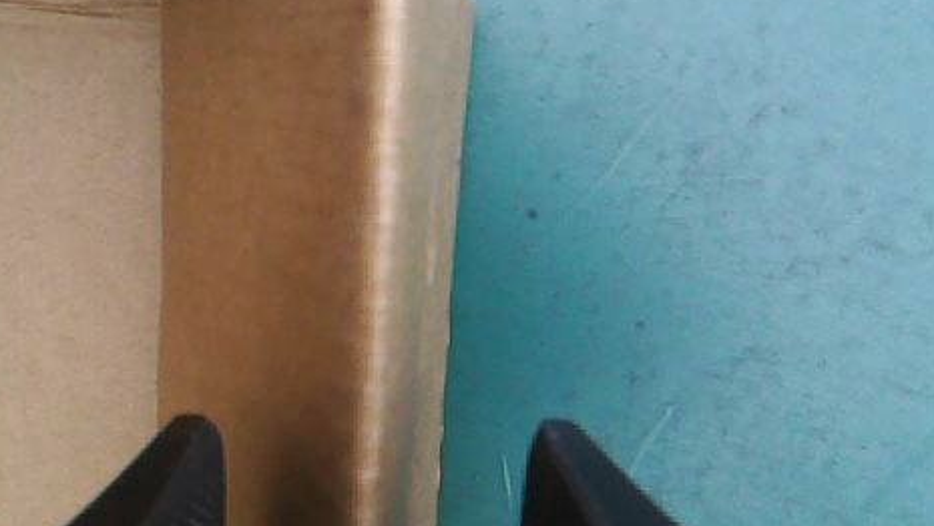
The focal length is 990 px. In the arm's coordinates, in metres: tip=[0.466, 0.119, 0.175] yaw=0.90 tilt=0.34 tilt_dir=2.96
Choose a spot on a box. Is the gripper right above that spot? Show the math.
Box: pixel (93, 109)
Spot straight below the gripper: (432, 359)
Error right in the image ≈ -0.073 m
Error up in the image ≈ 0.050 m
Image right, in the arm's axes = (cos(yaw), sin(yaw)) = (cos(0.90), sin(0.90)) = (0.622, 0.783)
Image up, in the arm's axes = (-sin(yaw), cos(yaw)) = (-0.783, 0.622)
Move = error right × image right + error up × image up = -0.073 × (0.622, 0.783) + 0.050 × (-0.783, 0.622) = (-0.085, -0.026) m
New position = tip + move = (0.466, 0.119) + (-0.085, -0.026) = (0.381, 0.093) m
Distance to move = √((-0.085)² + (-0.026)²) = 0.089 m
Lined up (within 0.02 m)? 0.089 ≥ 0.02, so no
